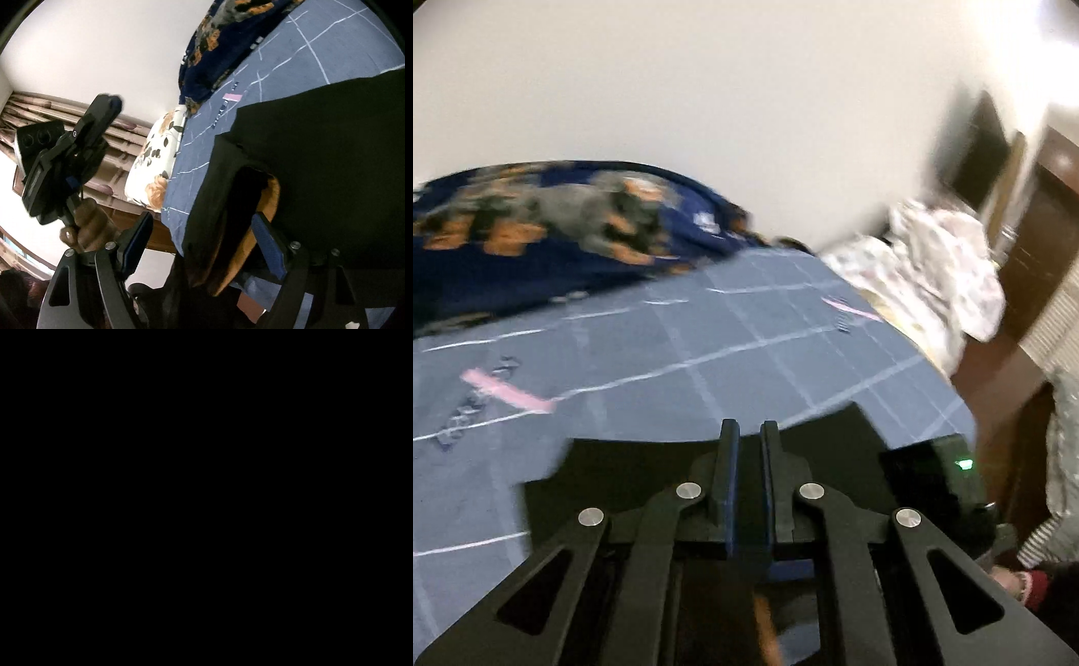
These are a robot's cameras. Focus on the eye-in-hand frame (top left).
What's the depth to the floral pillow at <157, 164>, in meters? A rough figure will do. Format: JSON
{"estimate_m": 0.78}
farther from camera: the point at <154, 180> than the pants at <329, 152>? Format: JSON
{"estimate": true}
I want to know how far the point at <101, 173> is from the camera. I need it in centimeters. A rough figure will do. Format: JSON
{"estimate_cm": 101}
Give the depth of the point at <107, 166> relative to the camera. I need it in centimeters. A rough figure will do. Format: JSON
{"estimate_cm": 104}
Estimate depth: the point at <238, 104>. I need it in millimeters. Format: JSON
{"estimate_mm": 301}
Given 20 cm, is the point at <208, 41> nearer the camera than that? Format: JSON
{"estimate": false}
